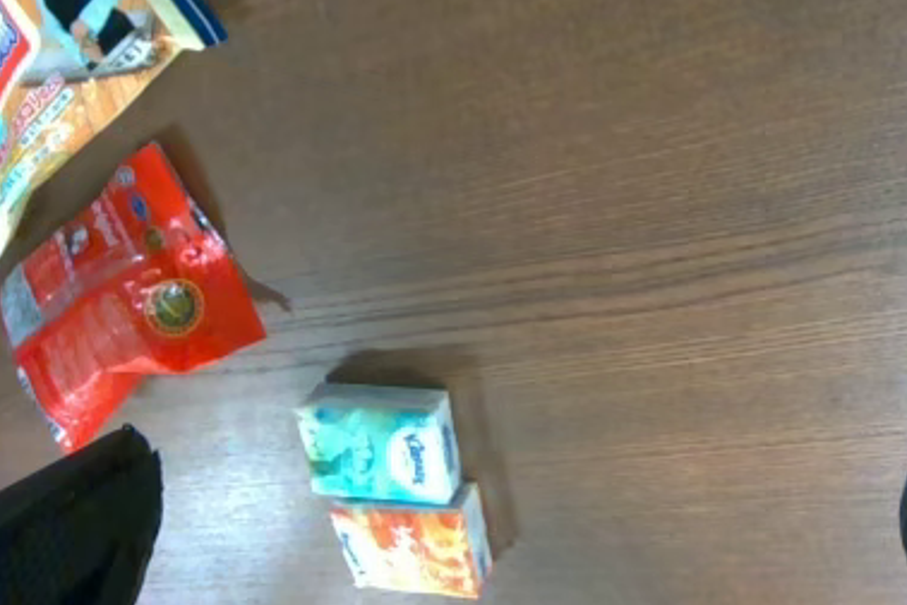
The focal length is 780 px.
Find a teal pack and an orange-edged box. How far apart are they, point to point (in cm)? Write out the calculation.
Teal pack: pixel (377, 430), depth ≈ 36.9 cm
Orange-edged box: pixel (416, 548), depth ≈ 38.4 cm
Difference in the image plane ≈ 6.5 cm
Depth difference = 38.4 - 36.9 = 1.5 cm
Straight-line distance = sqrt(difference in the image plane^2 + depth difference^2) = sqrt(6.5^2 + 1.5^2) = 6.7 cm
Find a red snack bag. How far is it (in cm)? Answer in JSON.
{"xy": [128, 303], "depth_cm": 38.6}
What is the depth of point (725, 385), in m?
0.343
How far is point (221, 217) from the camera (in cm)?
39.4
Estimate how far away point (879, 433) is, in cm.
33.0
